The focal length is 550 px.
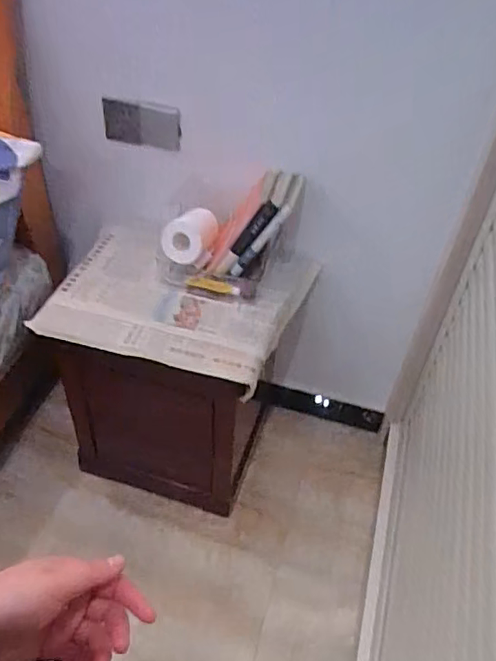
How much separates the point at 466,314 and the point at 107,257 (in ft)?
2.514

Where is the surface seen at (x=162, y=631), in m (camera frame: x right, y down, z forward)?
(-0.190, 0.669, 1.201)

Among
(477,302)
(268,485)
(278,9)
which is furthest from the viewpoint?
(268,485)

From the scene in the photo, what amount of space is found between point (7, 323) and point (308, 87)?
777 mm

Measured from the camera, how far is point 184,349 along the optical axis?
1.038 m

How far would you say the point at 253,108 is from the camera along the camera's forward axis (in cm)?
112.5

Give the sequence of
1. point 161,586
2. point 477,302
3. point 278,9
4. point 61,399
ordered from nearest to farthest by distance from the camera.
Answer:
point 278,9 → point 477,302 → point 161,586 → point 61,399

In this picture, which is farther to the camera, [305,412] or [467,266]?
[305,412]

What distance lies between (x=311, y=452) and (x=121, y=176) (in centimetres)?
90.1

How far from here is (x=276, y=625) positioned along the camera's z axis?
120.6 centimetres

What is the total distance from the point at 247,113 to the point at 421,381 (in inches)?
28.29

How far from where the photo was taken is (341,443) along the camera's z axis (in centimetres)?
158.9

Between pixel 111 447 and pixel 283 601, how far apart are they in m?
0.568

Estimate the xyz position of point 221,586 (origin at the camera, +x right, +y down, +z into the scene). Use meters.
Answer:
(-0.062, 0.603, 1.280)

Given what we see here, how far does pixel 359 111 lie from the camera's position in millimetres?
1079

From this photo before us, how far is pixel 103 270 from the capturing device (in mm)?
1212

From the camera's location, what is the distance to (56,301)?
1.113 metres

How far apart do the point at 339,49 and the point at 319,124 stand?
0.234 meters

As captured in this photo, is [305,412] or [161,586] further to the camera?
[305,412]

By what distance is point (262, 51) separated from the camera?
3.029 ft

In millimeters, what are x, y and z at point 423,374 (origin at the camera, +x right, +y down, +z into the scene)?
(407, 105, 1322)

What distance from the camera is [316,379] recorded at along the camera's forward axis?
1610 mm

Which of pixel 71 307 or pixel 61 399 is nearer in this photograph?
pixel 71 307
